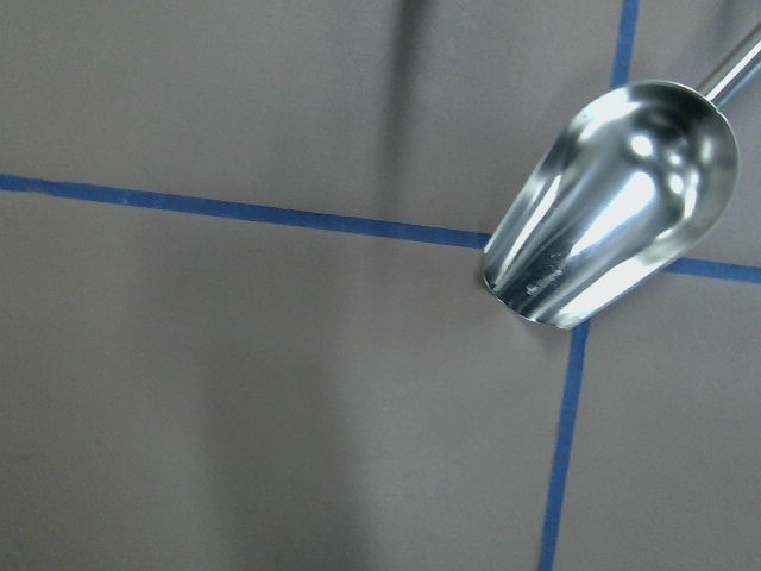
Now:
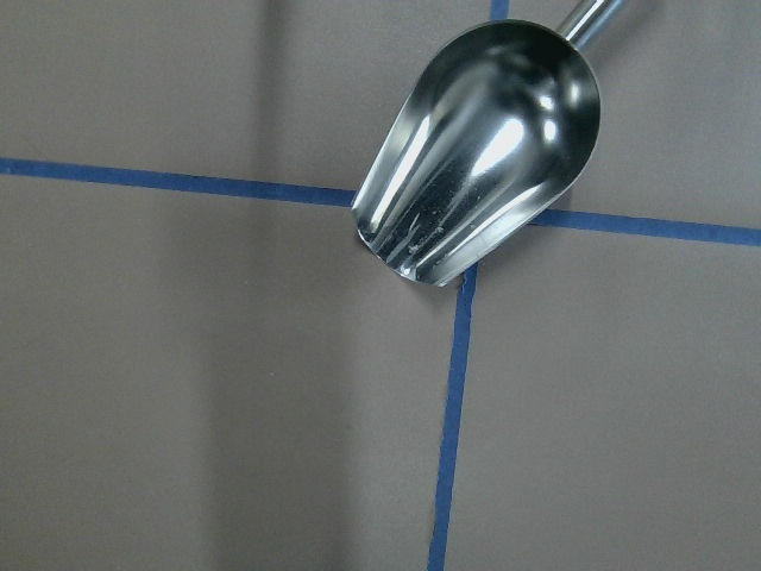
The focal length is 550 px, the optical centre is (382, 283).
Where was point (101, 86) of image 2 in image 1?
[226, 121]
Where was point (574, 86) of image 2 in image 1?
[708, 144]
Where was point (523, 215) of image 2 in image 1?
[650, 266]
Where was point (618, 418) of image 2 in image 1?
[721, 457]
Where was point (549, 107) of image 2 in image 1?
[679, 164]
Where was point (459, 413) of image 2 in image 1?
[569, 450]
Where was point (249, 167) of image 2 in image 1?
[372, 206]
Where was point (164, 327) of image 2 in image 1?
[281, 361]
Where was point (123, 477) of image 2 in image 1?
[232, 508]
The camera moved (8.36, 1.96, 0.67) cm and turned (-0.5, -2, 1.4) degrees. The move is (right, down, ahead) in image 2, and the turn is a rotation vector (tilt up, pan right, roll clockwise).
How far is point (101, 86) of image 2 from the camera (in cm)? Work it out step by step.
Same point in image 1: (226, 121)
Lens distortion: small
With the camera's turn undone = (226, 121) rotated by (0.5, 2, -1.4) degrees = (242, 121)
Shift in x = 242 - 101 = 141 px
Pixels from centre = 242 - 382 = -140 px
Depth = (focal length * move right - pixels from centre * move ahead) / shift = (550 * 8.36 - (-140) * 0.67) / 141 = (4598 - (-93.8)) / 141 = 4691.8 / 141 = 33.3 cm
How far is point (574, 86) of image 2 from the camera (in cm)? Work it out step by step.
Same point in image 1: (708, 144)
Lens distortion: small
With the camera's turn undone = (708, 144) rotated by (0.5, 2, -1.4) degrees = (732, 127)
Shift in x = 732 - 574 = 158 px
Pixels from centre = 732 - 382 = 350 px
Depth = (focal length * move right - pixels from centre * move ahead) / shift = (550 * 8.36 - 350 * 0.67) / 158 = (4598 - 234.5) / 158 = 4363.5 / 158 = 27.6 cm
